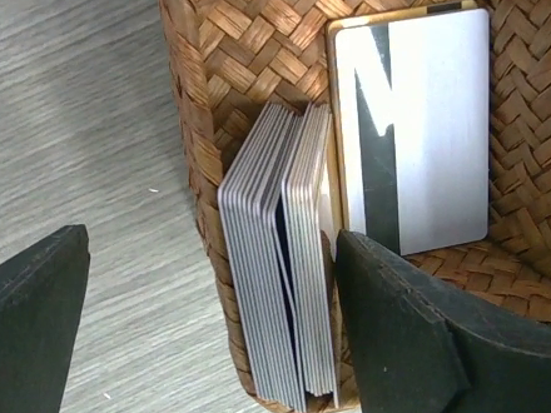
Distance of the spot at pixel (360, 14) relative to the spot at pixel (317, 351) in cm? Digits only. -> 11.5
Tell me how far into the scene the spot at pixel (317, 351) sits, measured from the camera. (Unit: cm) Digits only. -> 12.6
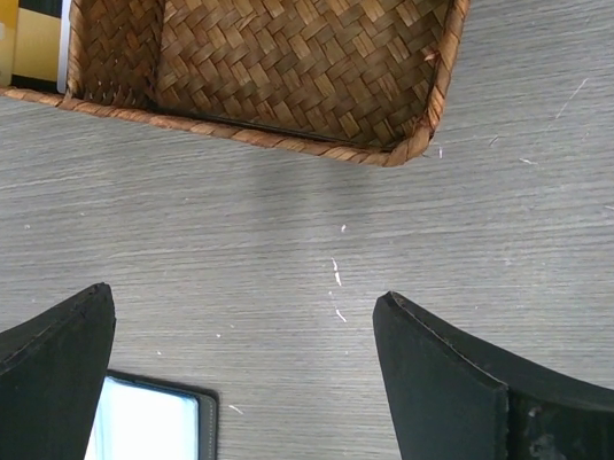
Distance of the spot at pixel (464, 270) relative to the spot at pixel (121, 311) in cm? Digits only. -> 21.1
Tell me how far into the scene the spot at pixel (208, 8) sits, measured from the camera. (Unit: cm) Digits only. -> 26.6
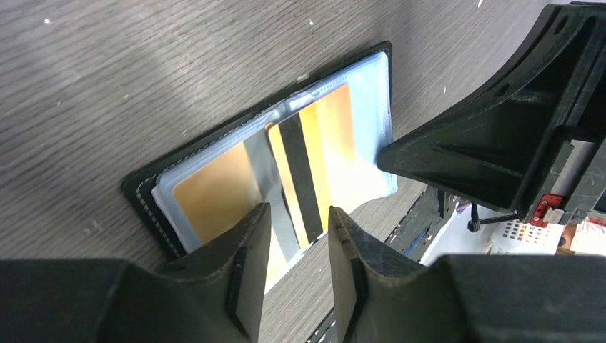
Distance of the spot at pixel (26, 218) relative to the spot at pixel (414, 122) in cm? Digits only. -> 24.7
Tell me how far into the scene the spot at pixel (300, 269) sits, measured from the camera. (Unit: cm) Digits only. -> 20.6
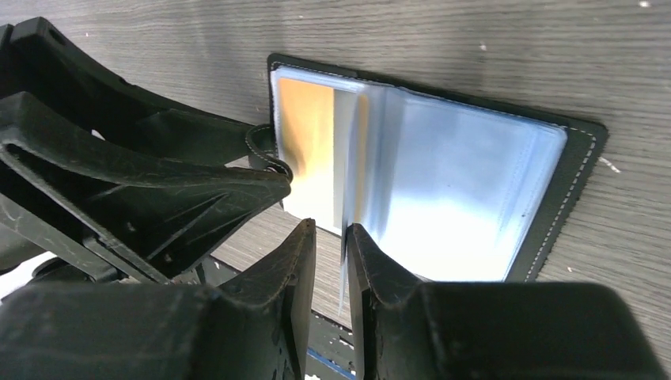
Distance of the spot at pixel (255, 34) relative to the spot at pixel (545, 175) in cm? Digits only. -> 15.9
Tell me how far into the scene the spot at pixel (592, 74) sits, measured from the camera. (Unit: cm) Digits only. -> 11.2
